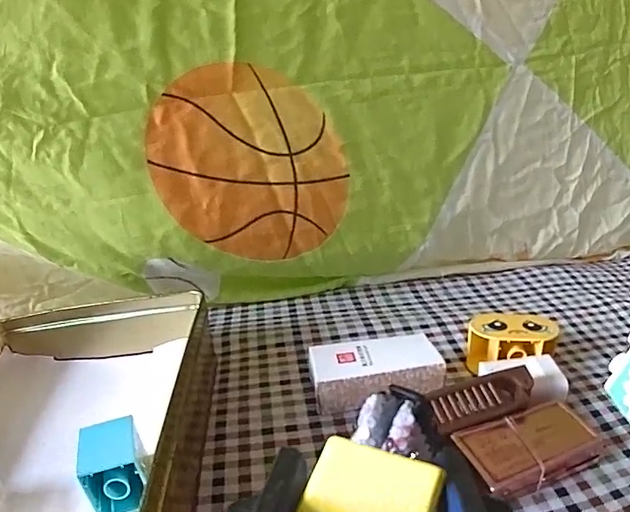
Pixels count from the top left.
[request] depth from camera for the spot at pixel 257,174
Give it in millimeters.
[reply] Roughly 351 mm from the viewpoint.
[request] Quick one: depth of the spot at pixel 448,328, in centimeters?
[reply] Maybe 34.7 cm.
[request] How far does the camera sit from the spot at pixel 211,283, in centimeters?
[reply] It's about 39.2 cm away.
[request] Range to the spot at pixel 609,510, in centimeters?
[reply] It's 16.1 cm away.
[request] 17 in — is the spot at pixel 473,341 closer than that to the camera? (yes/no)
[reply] yes
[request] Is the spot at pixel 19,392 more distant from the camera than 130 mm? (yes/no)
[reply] yes
